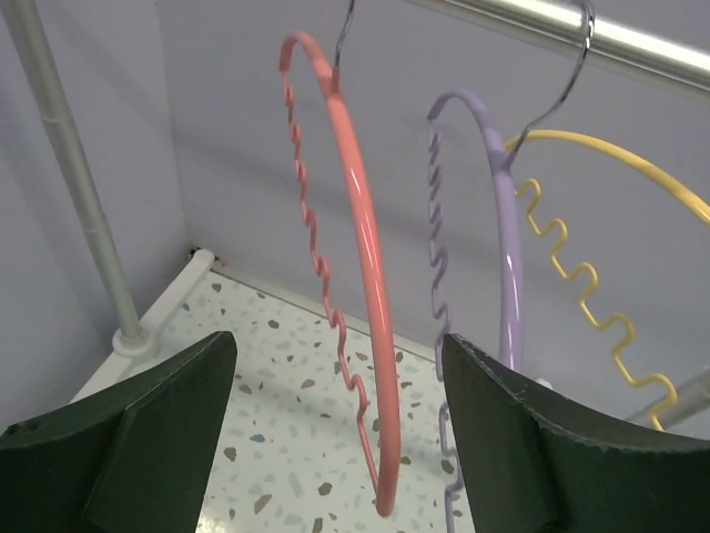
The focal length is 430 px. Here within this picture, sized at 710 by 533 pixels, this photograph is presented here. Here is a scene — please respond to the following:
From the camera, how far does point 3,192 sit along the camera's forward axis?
0.400 metres

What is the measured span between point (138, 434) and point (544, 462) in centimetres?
7.3

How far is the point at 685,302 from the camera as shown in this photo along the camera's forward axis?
51.7 cm

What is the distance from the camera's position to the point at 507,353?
0.642ft

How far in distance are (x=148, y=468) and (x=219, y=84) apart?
527 millimetres

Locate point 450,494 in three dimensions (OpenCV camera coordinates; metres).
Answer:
(0.118, 0.297, 0.568)

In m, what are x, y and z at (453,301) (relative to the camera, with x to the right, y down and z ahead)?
(0.136, 0.047, 0.647)

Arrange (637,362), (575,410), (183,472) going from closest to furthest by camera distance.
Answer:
1. (575,410)
2. (183,472)
3. (637,362)

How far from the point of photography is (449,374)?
0.445ft

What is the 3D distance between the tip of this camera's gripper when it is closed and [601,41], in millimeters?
172

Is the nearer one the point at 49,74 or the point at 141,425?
the point at 141,425

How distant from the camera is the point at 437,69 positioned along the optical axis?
1.416ft

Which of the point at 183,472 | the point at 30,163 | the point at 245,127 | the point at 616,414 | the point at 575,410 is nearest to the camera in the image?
the point at 575,410

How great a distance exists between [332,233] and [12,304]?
1.262ft

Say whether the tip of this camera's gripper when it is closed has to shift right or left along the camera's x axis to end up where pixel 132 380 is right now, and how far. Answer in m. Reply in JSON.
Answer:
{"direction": "left", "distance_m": 0.044}

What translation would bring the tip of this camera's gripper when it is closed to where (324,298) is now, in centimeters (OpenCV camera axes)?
(-5.5, 2.2, 57.6)

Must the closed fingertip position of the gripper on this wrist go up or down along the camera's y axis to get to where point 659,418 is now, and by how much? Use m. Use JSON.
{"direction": "down", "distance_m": 0.098}

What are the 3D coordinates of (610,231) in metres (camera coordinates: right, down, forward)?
(0.282, -0.044, 0.487)

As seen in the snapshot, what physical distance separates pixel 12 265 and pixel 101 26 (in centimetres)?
25.9

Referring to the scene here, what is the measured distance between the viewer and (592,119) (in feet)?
1.364

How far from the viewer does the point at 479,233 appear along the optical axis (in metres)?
0.550

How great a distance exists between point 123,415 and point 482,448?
7.7cm

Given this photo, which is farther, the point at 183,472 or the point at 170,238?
the point at 170,238

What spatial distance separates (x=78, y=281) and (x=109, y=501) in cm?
55.9

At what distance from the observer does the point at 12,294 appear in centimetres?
45.1

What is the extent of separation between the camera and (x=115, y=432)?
0.244 ft

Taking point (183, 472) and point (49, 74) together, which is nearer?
point (183, 472)
